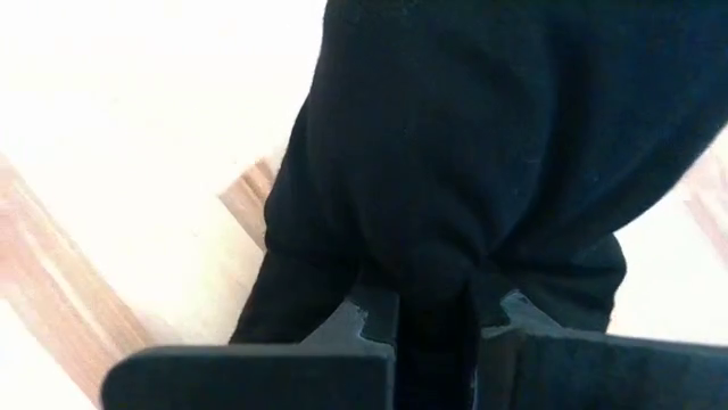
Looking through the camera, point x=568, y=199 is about 98mm away.
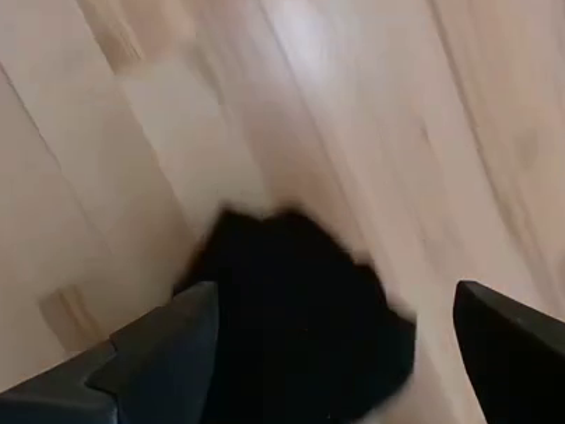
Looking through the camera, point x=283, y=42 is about 228mm away.
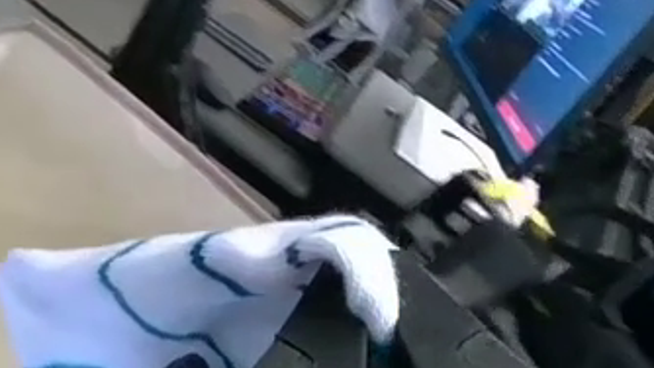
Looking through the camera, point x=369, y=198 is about 908mm away.
